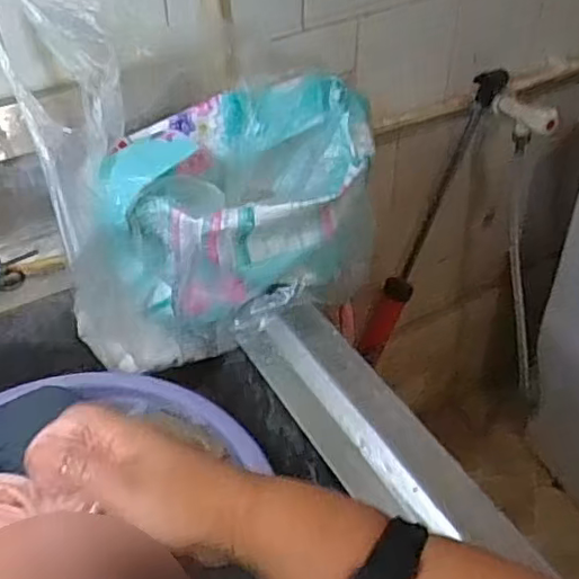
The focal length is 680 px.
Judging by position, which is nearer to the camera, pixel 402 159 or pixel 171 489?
pixel 171 489

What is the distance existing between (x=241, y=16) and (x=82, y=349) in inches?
14.31

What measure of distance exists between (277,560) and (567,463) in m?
1.068

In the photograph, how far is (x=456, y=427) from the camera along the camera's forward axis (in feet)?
4.630

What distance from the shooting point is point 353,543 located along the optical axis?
1.128 feet

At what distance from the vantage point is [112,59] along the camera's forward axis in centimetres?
51.6

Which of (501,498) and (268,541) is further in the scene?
(501,498)

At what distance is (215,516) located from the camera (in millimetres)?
353

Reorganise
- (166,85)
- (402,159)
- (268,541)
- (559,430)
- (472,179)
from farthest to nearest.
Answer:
(559,430), (472,179), (402,159), (166,85), (268,541)

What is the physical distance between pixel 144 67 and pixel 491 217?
29.61 inches

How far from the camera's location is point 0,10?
1.861 ft

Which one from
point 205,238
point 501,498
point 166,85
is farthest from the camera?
point 501,498

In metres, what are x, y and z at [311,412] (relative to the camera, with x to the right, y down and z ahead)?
(0.016, 0.092, 0.510)

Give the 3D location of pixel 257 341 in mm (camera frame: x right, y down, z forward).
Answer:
(-27, 43, 567)

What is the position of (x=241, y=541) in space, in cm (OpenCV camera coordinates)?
(-2.4, 12.8, 35.1)

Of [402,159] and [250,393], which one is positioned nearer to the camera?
[250,393]

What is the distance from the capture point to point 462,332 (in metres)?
1.365

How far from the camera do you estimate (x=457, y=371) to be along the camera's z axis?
1.395 m

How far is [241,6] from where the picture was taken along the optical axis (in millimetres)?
669

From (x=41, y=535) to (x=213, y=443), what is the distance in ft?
0.617

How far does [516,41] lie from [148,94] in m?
0.558

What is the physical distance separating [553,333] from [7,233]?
2.835 ft

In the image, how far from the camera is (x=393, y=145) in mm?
904
